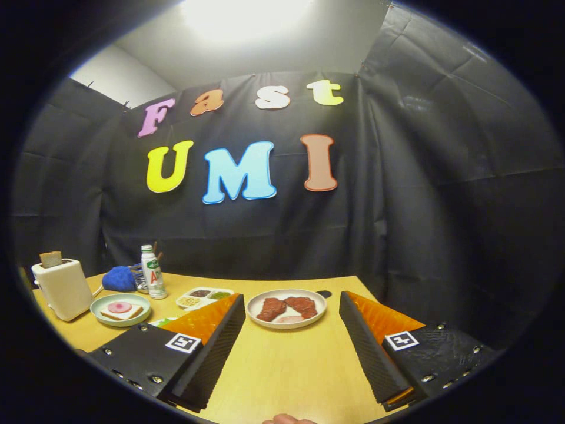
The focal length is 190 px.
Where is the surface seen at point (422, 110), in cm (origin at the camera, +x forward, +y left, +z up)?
(41.2, -44.6, 39.1)

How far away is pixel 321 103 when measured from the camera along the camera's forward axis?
0.581 m

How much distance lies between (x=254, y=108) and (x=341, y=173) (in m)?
0.457

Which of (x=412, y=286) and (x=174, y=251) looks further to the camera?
(x=174, y=251)

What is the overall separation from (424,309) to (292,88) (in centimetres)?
107.1

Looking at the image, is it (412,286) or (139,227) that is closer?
(412,286)

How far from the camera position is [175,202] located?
2.390 feet

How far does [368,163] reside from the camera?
0.585 metres

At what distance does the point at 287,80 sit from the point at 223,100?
293mm

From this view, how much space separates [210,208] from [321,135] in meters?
0.507

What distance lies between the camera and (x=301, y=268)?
652 millimetres

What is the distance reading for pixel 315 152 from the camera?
633 mm

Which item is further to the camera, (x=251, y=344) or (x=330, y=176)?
(x=330, y=176)

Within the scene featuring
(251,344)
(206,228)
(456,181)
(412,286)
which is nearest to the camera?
(251,344)

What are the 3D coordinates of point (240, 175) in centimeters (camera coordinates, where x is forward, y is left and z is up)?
(69.2, 15.7, 15.4)

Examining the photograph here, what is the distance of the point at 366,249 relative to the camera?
613mm

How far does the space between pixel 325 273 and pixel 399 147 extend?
56.2 cm

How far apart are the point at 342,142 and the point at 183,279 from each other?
2.601 ft

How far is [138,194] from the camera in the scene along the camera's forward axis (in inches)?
30.27

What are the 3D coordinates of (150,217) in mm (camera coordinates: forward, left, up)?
(747, 615, -22)

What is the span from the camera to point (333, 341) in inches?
10.17

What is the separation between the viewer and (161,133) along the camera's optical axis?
762 millimetres

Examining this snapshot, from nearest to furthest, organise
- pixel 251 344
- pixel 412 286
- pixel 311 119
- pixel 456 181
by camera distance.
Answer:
pixel 251 344
pixel 456 181
pixel 412 286
pixel 311 119
